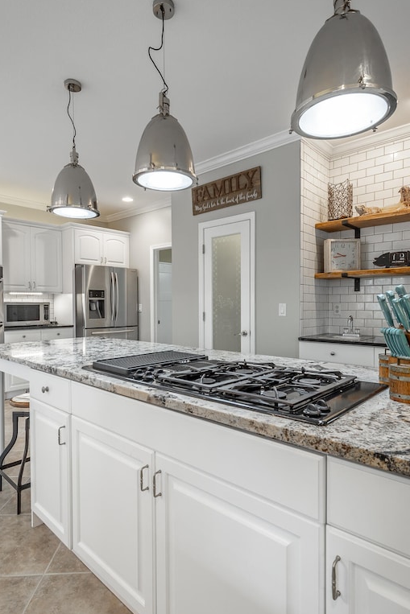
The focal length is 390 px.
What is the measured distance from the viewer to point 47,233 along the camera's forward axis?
5.48m

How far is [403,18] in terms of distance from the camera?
6.88 ft

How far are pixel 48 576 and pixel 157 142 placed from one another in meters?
2.08

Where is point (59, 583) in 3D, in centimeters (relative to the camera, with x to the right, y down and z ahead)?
(-65, 124, 174)

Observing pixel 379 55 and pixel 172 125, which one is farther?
pixel 172 125

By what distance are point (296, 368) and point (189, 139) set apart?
8.88ft

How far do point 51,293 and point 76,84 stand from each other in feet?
12.0

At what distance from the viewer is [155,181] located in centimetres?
209

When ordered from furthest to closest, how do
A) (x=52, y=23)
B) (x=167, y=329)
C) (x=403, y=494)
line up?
1. (x=167, y=329)
2. (x=52, y=23)
3. (x=403, y=494)

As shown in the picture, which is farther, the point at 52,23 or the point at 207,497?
the point at 52,23

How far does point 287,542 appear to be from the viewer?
0.95 meters

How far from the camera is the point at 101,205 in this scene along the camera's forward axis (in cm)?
593

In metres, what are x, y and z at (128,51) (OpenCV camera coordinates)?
(-0.47, -1.56, 2.34)

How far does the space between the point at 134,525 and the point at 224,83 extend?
108 inches

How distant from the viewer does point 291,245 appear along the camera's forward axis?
3.49 m

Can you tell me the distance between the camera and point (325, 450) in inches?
33.5

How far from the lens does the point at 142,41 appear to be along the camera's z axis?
7.38 feet

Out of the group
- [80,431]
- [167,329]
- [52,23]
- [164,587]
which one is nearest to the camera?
[164,587]

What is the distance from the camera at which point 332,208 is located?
3.65 m

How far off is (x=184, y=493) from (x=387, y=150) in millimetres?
3480

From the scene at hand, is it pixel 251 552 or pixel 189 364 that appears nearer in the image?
pixel 251 552

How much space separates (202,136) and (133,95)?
2.81 ft

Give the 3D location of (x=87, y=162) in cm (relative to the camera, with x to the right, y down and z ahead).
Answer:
(-129, -158, 422)
